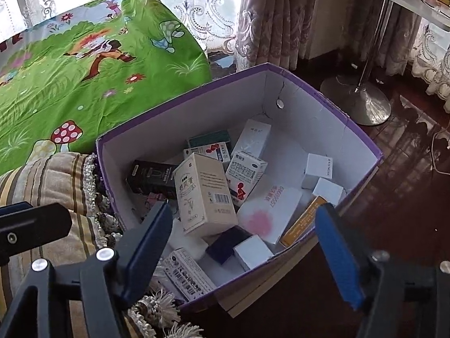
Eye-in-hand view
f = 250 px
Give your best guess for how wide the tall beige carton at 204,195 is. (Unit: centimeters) About 6.8 centimeters across.
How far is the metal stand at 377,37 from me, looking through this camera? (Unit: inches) Approximately 38.6 inches.
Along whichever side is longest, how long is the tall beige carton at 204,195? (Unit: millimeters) Approximately 107 millimeters.
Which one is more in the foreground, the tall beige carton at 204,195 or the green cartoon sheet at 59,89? The closer one is the tall beige carton.
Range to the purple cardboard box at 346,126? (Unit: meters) Looks like 0.329 meters.
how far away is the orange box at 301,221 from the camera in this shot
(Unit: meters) 0.294 meters, roughly.
